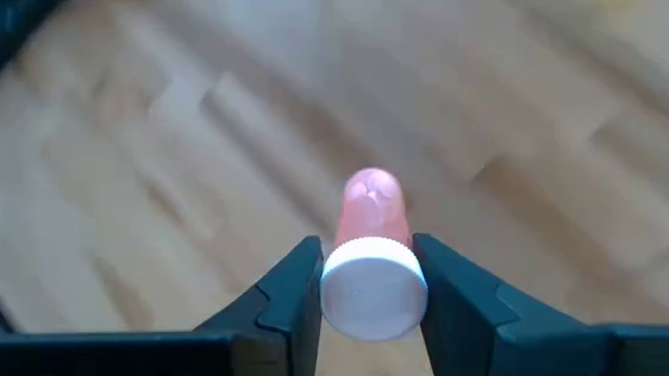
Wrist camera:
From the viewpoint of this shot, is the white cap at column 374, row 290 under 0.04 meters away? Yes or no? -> no
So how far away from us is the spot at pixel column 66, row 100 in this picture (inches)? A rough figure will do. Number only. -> 17
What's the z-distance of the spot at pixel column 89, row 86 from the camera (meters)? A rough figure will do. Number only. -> 0.42
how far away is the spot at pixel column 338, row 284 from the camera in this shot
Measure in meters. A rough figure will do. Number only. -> 0.09
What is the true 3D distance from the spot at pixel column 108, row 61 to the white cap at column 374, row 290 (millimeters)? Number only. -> 447
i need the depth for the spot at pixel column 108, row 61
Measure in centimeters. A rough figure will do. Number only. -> 41
